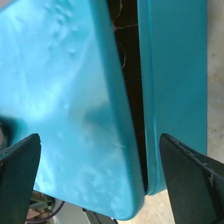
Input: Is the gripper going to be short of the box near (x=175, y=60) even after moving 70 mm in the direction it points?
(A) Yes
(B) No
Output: (B) No
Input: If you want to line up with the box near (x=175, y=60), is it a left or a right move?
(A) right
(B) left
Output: (A) right
